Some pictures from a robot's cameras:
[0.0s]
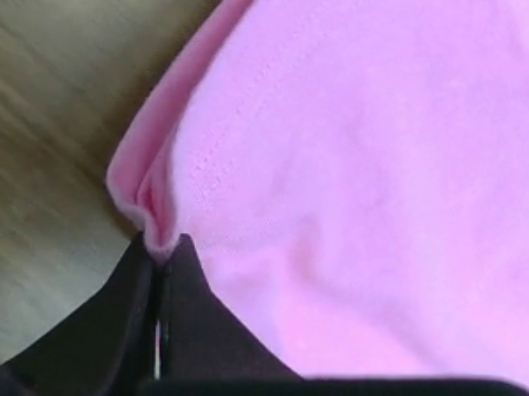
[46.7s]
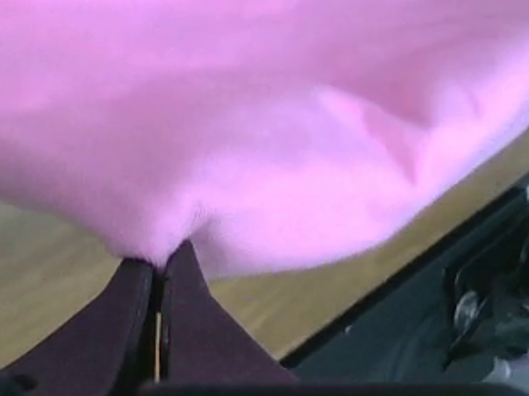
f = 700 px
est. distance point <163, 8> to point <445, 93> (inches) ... 4.0
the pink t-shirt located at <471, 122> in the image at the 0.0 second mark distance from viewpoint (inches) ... 8.0
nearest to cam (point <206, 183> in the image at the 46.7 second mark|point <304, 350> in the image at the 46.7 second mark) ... point <206, 183> in the image at the 46.7 second mark
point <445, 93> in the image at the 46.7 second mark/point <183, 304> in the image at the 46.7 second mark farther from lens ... point <445, 93> in the image at the 46.7 second mark
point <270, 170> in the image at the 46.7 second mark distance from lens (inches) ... 6.3
